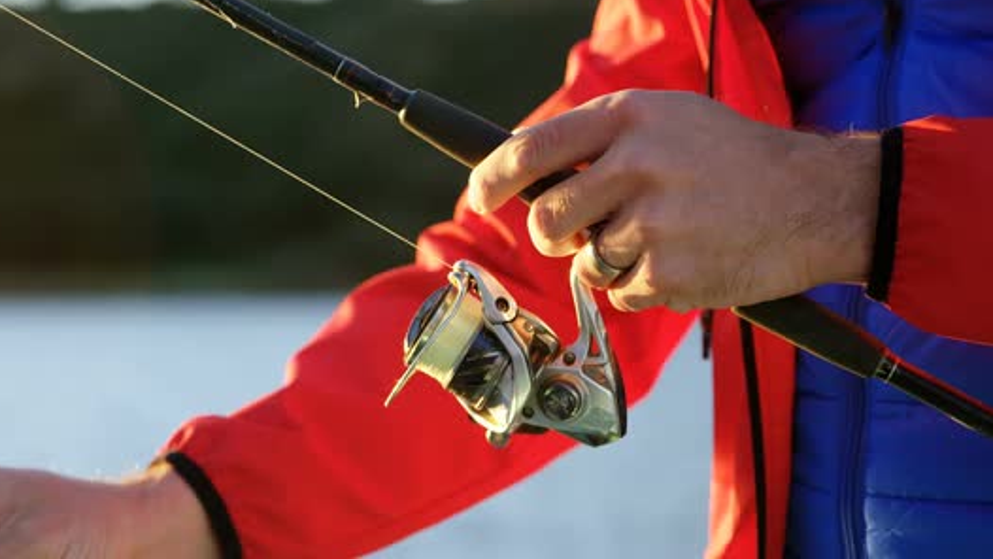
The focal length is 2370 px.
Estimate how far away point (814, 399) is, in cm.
112.5
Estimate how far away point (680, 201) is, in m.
0.934
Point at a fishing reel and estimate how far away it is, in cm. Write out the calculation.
Position in the image: (516, 361)
Edge pixels: (416, 316), (625, 412)
Size in the image = sqrt((625 - 416)^2 + (412 - 316)^2) = 230 px
Actual size ≈ 10.2 cm
Distance = focal length * actual size / size in the image = 2370 * 10.2 / 230 = 105.1 cm
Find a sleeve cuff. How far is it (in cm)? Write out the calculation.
Position in the image: (888, 214)
Edge pixels: (880, 301), (895, 127)
Size in the image = sqrt((895 - 880)^2 + (301 - 127)^2) = 175 px
Actual size ≈ 7.0 cm
Distance = focal length * actual size / size in the image = 2370 * 7.0 / 175 = 94.8 cm
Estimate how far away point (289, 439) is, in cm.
114.7
